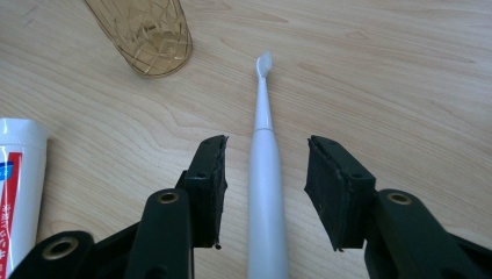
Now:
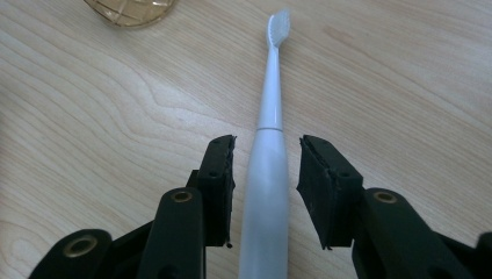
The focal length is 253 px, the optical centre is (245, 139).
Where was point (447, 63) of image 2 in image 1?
[390, 78]
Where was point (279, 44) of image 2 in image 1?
[265, 75]
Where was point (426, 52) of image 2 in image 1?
[374, 72]
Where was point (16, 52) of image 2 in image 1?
[74, 100]
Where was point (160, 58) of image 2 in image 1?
[180, 94]
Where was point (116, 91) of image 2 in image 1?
[147, 119]
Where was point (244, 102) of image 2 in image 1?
[243, 118]
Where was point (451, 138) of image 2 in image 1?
[402, 128]
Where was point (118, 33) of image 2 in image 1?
[149, 80]
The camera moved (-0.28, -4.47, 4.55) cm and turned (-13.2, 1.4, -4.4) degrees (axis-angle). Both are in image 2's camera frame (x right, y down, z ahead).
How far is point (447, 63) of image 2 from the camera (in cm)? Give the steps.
In image 1: (390, 78)
Lens distortion: small
With the camera's turn undone = (390, 78) rotated by (13.2, -1.4, 4.4) degrees = (400, 25)
Parallax in x = 400 - 447 = -47 px
Pixels from centre = 400 - 245 = 155 px
Depth = (focal length * move right - pixels from centre * move ahead) / parallax = (253 * (-0.28) - 155 * 4.55) / (-47) = (-70.84 - 705.25) / (-47) = -776.09 / (-47) = 16.5 cm
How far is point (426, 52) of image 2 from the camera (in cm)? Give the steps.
In image 1: (374, 72)
Lens distortion: small
With the camera's turn undone = (374, 72) rotated by (13.2, -1.4, 4.4) degrees = (385, 17)
Parallax in x = 385 - 426 = -41 px
Pixels from centre = 385 - 245 = 140 px
Depth = (focal length * move right - pixels from centre * move ahead) / parallax = (253 * (-0.28) - 140 * 4.55) / (-41) = (-70.84 - 637) / (-41) = -707.84 / (-41) = 17.3 cm
